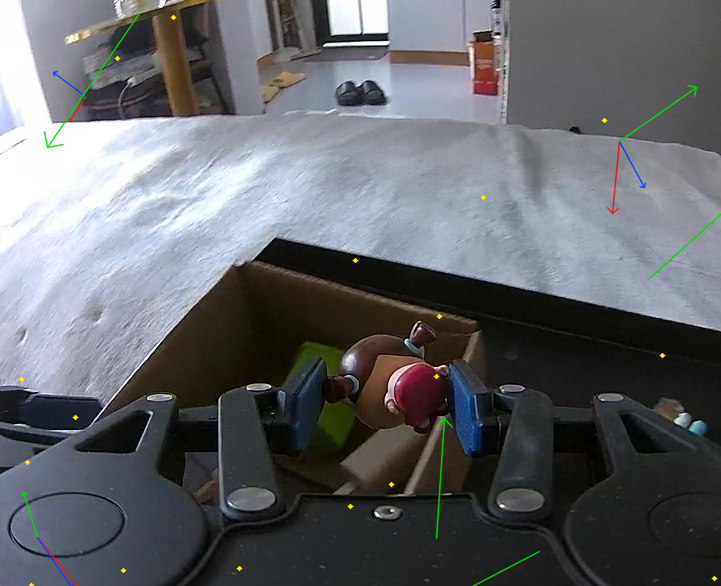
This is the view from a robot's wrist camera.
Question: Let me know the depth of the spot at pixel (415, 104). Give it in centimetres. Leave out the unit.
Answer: 193.6

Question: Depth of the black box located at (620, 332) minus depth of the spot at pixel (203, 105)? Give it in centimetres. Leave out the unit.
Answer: -129.8

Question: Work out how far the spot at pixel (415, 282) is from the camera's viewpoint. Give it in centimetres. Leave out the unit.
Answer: 34.4

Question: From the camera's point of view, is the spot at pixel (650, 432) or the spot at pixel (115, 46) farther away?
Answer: spot at pixel (115, 46)

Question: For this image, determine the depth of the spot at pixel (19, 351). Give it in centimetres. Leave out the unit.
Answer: 35.4

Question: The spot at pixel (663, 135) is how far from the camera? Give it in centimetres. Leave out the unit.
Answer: 124.7

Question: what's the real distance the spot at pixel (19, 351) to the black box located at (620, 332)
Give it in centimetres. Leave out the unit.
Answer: 52.3

